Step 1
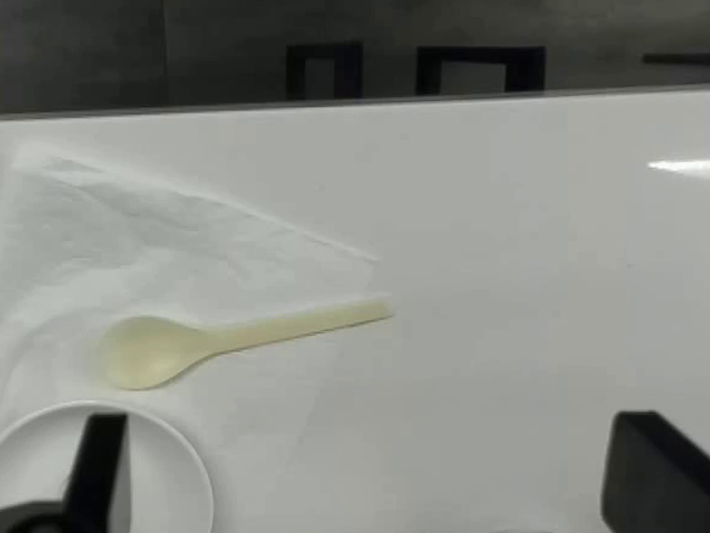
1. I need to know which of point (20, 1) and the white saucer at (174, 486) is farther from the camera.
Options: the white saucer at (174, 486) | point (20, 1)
point (20, 1)
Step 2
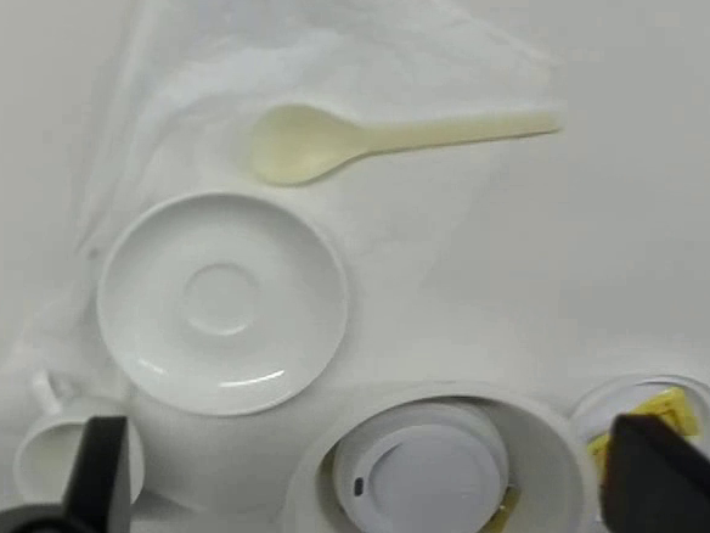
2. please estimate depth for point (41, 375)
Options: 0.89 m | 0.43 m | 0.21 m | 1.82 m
0.43 m
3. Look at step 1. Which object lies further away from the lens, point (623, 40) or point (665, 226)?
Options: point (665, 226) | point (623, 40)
point (623, 40)
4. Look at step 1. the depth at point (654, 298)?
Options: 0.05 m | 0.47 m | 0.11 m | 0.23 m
0.47 m
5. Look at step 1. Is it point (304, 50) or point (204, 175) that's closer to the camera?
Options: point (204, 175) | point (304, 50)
point (204, 175)
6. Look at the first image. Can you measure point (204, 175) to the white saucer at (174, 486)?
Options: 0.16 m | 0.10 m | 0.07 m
0.16 m
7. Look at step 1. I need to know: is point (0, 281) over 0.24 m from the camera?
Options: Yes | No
Yes
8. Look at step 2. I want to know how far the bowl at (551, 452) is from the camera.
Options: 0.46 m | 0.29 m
0.46 m
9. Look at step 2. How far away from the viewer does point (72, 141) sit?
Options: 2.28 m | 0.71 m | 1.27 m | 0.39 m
0.39 m
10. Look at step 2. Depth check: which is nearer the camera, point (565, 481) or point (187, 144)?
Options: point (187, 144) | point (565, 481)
point (187, 144)
